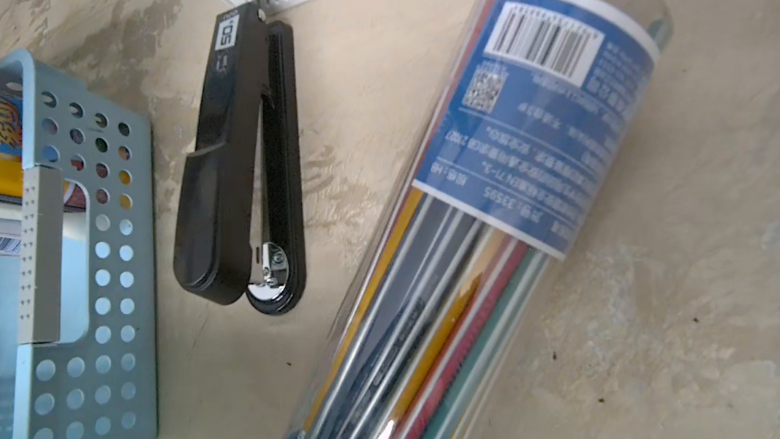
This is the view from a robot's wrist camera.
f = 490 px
Operator: how long the black stapler located at (225,265) is, in centimeters?
Robot: It's about 14.5cm long.
Operator: farther from camera: the pencil tube located at (566,36) or the black stapler located at (225,265)?
Robot: The black stapler is the more distant one.
Operator: i wonder if the black stapler located at (225,265) is wider than 2.4cm
Return a boolean.
Robot: true
